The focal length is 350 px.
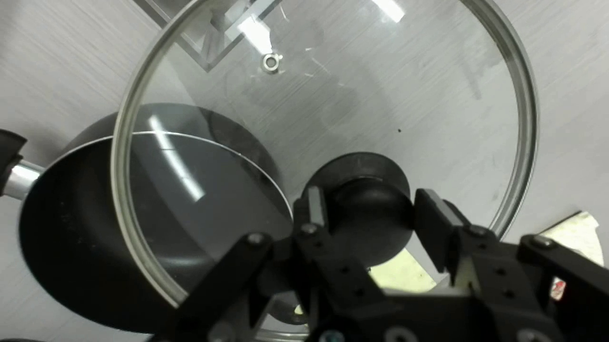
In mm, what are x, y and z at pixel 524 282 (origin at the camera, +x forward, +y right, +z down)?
(92, 58, 29)

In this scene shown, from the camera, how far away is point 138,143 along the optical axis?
20.6cm

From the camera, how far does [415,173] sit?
482mm

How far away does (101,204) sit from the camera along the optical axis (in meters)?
0.41

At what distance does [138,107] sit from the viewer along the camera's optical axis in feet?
0.66

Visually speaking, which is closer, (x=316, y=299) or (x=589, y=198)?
(x=316, y=299)

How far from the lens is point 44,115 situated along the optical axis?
37.2cm

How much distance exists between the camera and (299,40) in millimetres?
377

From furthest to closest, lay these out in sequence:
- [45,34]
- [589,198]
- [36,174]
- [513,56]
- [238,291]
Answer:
[589,198] > [45,34] > [36,174] > [513,56] > [238,291]

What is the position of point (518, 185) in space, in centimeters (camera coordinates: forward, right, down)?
(22.8, 13.9, 0.8)

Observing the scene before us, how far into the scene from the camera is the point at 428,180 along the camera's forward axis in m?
0.49

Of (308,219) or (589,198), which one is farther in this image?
(589,198)

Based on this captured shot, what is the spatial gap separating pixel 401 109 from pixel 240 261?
0.37 m

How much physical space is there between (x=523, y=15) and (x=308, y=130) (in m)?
0.28

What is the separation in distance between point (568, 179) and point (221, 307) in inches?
23.77

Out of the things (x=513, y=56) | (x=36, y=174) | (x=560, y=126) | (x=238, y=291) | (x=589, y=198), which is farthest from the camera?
(x=589, y=198)

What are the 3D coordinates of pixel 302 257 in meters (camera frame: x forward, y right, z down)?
(0.114, -0.001, 0.028)

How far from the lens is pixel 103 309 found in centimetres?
38.5

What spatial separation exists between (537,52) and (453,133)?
0.13 meters

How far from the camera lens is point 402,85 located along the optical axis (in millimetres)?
420

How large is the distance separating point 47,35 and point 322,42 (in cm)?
27.2

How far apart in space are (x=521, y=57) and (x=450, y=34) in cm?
22.3

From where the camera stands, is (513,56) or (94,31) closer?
(513,56)
